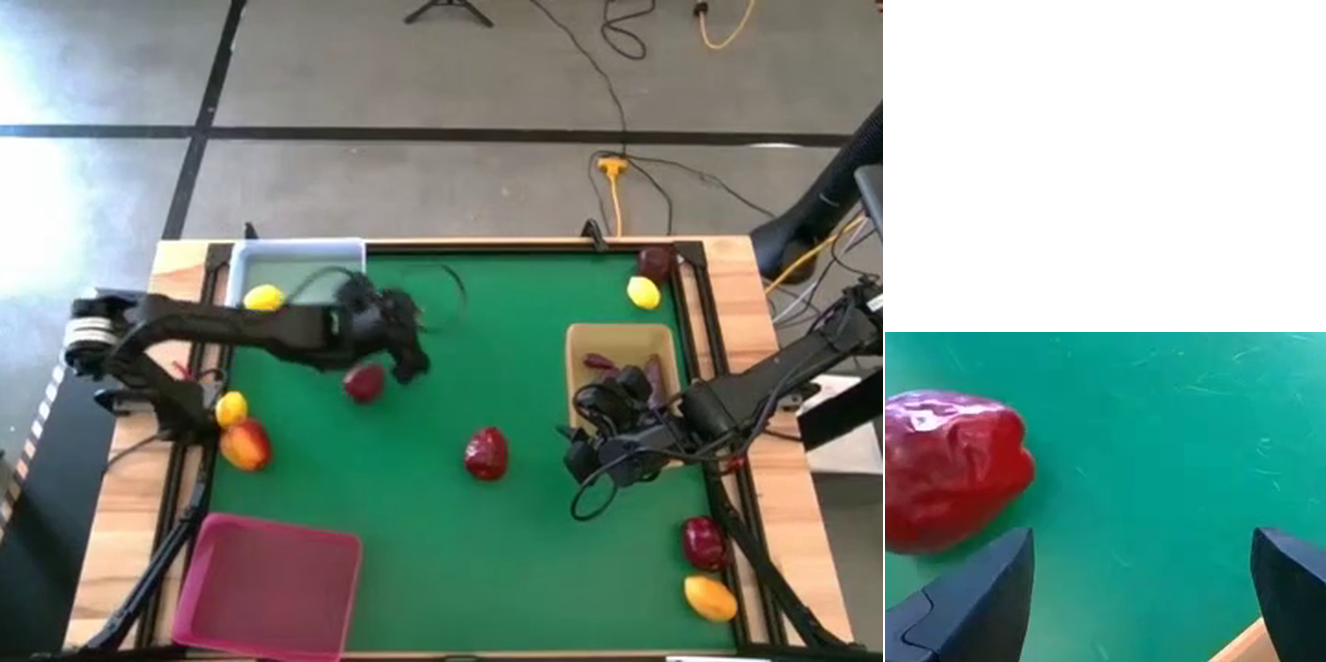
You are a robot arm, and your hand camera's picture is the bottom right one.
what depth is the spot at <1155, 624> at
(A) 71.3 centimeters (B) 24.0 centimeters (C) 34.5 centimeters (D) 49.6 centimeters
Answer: B
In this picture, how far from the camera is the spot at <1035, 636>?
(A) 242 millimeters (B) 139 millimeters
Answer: A
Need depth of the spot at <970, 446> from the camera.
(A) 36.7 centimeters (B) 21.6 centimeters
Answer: B
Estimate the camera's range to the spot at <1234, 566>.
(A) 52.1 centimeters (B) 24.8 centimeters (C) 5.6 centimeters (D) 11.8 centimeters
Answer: B
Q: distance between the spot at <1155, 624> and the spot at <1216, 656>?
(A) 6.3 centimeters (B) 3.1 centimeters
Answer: B
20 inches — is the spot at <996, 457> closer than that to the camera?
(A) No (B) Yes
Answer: B
